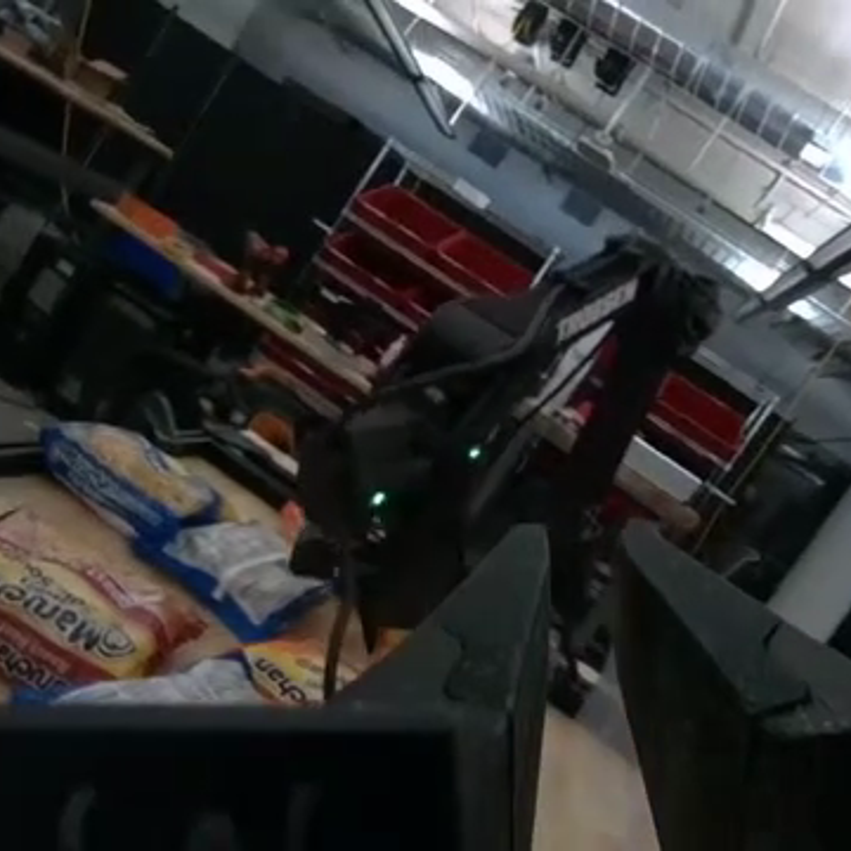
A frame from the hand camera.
remaining stroke from the jaw tips to the red-and-yellow Roast Beef Maruchan packet at 57,622 = 8.7 inches
Aim at the red-and-yellow Roast Beef Maruchan packet at 57,622 image vertical direction = down
the red-and-yellow Roast Beef Maruchan packet at 57,622 horizontal side vs hand = left
